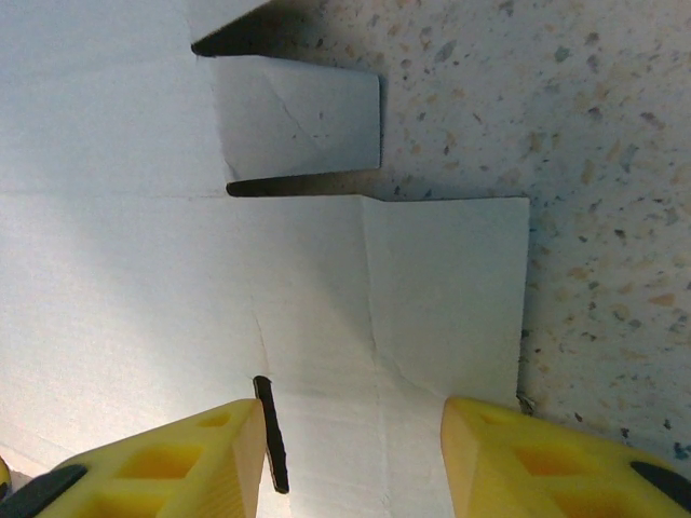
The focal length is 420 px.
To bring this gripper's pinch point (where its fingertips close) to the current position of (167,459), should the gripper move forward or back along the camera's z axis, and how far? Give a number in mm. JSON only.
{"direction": "back", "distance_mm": 20}

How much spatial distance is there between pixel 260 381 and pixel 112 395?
8.2 cm

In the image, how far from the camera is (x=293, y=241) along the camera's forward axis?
3.95 inches

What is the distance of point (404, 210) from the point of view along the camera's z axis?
8.8cm

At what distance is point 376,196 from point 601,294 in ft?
0.161

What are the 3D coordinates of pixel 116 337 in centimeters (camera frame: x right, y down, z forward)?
(-8.5, 2.7, 15.4)

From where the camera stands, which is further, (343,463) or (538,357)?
(343,463)

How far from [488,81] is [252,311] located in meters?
0.079

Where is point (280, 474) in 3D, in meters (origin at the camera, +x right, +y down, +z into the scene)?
(-0.021, 0.066, 0.132)

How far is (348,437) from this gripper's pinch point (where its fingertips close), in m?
0.026

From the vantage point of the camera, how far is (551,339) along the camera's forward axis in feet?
0.278

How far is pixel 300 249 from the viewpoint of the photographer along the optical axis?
10.0 cm

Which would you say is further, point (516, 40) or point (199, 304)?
point (199, 304)

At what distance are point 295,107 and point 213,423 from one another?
0.216ft

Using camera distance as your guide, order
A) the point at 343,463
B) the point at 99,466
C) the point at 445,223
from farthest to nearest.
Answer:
the point at 343,463, the point at 445,223, the point at 99,466

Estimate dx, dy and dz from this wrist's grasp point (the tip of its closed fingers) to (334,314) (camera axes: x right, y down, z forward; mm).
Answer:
(-5, -22, 9)

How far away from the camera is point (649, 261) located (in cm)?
7.3

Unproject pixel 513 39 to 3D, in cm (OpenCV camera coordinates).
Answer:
(3.0, -4.0, 7.5)

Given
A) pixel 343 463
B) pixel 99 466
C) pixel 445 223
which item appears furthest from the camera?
pixel 343 463

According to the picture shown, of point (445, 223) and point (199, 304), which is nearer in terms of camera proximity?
point (445, 223)

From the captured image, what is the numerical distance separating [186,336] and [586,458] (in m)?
0.111

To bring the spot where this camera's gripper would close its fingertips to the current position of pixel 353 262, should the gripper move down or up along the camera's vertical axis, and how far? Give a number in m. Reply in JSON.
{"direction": "up", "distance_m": 0.035}

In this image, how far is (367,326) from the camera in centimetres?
10.0

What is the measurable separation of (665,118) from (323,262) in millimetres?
69

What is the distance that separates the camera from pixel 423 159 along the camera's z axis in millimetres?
88

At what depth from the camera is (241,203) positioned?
10.3 cm

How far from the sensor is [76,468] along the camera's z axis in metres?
0.064
